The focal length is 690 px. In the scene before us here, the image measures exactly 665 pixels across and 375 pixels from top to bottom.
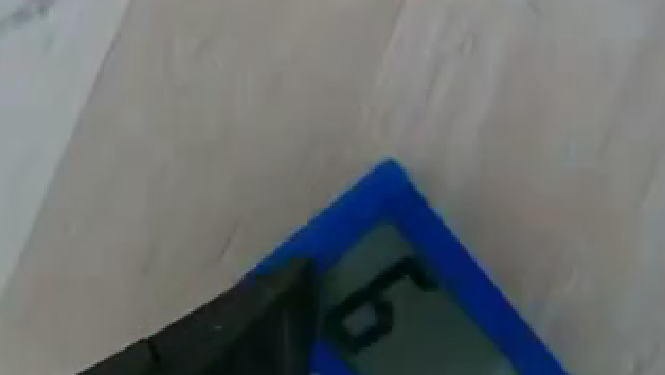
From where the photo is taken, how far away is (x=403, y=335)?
119mm

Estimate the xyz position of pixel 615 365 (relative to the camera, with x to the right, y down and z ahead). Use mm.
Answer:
(55, 35, 129)

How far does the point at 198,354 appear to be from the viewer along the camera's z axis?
0.241 ft

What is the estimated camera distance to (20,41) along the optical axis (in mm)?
133

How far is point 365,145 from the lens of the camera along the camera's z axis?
13.0 cm

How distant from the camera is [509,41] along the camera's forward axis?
12.9 centimetres

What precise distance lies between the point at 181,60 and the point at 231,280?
0.042 metres

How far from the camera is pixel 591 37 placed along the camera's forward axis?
0.129 metres

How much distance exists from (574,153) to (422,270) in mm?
39

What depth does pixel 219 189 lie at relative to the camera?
13.1 centimetres

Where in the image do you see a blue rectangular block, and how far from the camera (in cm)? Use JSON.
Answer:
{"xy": [458, 371], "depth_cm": 11.8}

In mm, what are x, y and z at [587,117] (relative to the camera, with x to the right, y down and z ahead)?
(50, -14, 129)

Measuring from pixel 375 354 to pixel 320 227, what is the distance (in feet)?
0.078

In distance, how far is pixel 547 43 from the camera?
5.07 inches
